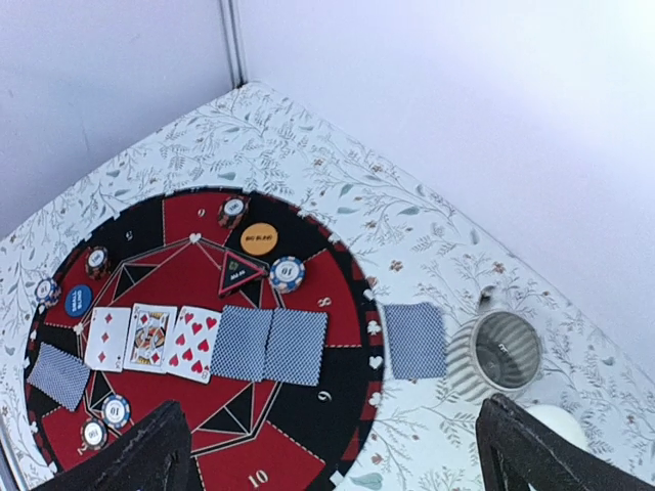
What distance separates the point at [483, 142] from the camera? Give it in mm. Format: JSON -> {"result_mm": 393}
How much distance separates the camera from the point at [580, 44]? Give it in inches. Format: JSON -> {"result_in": 9.1}
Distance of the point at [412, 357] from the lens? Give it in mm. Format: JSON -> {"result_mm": 366}
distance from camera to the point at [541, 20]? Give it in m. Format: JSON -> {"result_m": 0.245}
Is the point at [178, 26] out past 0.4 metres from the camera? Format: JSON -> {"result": true}
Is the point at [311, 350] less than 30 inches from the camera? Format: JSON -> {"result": true}
